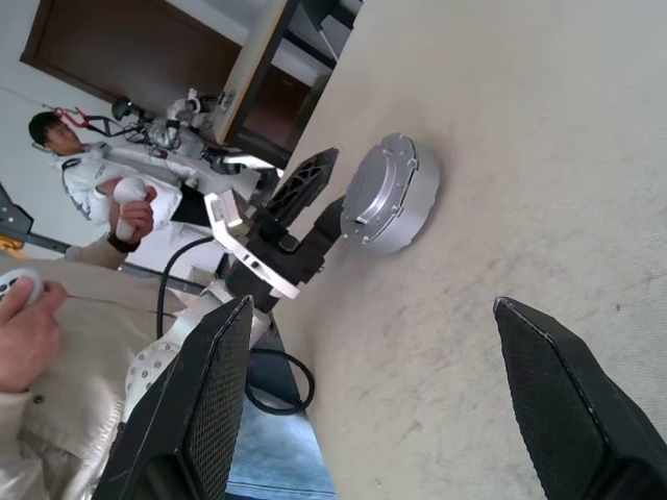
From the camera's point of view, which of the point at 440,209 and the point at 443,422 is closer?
the point at 443,422

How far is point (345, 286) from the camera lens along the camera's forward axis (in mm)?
355

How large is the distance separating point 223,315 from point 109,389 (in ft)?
1.51

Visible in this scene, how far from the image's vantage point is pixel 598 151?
19.3 cm

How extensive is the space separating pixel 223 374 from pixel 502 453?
0.16 metres

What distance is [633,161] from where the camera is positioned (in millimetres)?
178

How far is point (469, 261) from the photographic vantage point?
240mm

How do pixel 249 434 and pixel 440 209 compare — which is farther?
pixel 249 434

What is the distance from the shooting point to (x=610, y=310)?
0.541 feet

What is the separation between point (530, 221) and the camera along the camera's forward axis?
0.21 meters

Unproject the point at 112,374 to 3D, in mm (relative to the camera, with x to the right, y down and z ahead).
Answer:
(-254, 148, 476)

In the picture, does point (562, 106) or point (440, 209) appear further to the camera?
point (440, 209)

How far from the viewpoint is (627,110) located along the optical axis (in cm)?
18.7

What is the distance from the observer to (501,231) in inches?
8.95

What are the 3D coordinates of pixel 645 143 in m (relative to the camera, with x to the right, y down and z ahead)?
(0.137, -0.045, 0.176)

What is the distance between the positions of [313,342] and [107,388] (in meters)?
0.27

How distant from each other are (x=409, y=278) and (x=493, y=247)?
6.9 cm

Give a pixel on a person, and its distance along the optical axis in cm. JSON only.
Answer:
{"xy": [89, 323], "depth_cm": 51.6}
